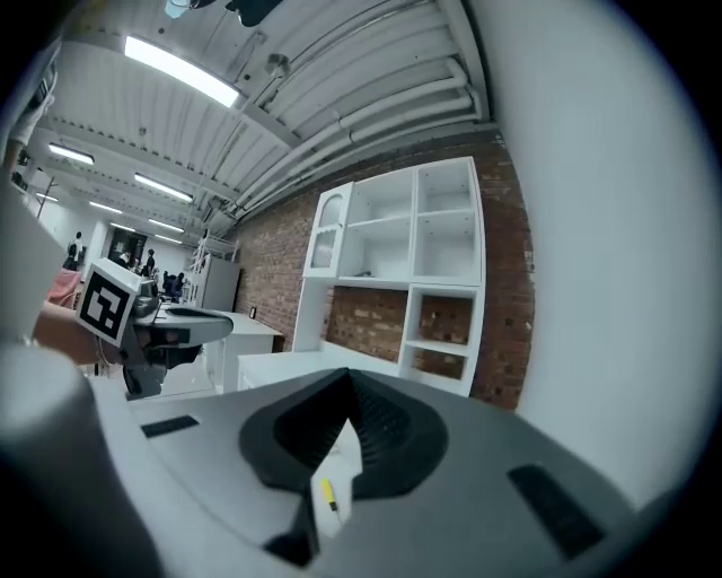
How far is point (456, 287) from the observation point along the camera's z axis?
61.5cm

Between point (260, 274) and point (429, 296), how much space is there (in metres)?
2.112

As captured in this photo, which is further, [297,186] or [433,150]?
[297,186]

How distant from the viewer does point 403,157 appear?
123.6cm

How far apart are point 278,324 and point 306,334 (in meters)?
0.734

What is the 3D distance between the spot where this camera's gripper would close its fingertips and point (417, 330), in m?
0.877

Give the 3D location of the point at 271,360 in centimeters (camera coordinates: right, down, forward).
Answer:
(-47.1, 41.1, 85.8)

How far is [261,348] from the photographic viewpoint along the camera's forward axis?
1.420 m

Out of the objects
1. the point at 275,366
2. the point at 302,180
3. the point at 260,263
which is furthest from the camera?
the point at 260,263

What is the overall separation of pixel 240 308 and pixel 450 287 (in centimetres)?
274.1

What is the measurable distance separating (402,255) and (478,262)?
49.5 cm

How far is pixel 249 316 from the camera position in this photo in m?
2.060

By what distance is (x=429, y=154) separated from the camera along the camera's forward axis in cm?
110.5

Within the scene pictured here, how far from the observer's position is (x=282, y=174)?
5.956 feet

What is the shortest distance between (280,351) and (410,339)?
4.576 ft

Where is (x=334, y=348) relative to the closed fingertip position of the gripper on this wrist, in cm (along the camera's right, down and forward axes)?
(-14.2, 38.2, 106.6)

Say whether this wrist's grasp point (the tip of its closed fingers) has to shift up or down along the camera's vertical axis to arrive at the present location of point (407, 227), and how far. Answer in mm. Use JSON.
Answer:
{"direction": "up", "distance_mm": 383}

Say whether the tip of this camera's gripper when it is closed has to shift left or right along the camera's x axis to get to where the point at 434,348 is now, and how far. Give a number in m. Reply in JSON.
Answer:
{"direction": "right", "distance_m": 0.332}

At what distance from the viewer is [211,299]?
2.124 meters

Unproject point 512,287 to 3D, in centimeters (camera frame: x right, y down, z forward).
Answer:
(82.9, -0.1, 71.0)

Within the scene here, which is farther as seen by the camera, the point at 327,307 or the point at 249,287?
the point at 249,287

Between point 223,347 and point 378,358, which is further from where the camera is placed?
point 223,347

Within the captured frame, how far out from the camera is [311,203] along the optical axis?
1792mm

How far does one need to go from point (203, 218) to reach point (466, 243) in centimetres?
504.9

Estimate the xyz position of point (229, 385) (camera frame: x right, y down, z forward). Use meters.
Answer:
(-1.086, 0.848, 1.154)

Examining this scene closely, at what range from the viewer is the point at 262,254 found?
222.1 centimetres

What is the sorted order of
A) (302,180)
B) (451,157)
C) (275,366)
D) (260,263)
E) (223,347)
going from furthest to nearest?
(260,263), (302,180), (223,347), (451,157), (275,366)
